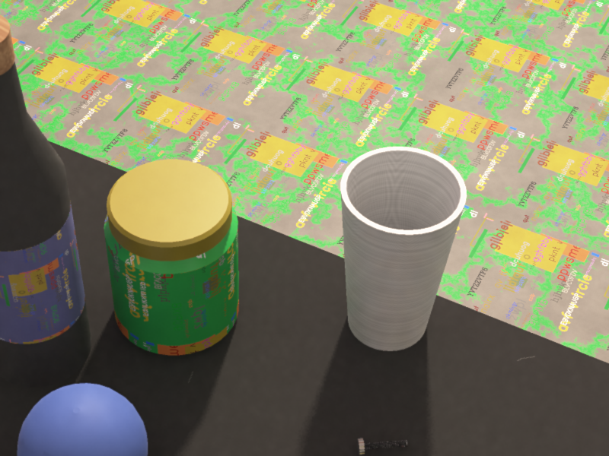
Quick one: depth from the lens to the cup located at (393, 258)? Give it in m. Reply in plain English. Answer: Maybe 0.654 m.
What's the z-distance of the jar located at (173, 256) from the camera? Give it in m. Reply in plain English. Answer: Maybe 0.653 m.
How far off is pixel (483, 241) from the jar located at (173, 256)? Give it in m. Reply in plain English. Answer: Around 1.259 m.
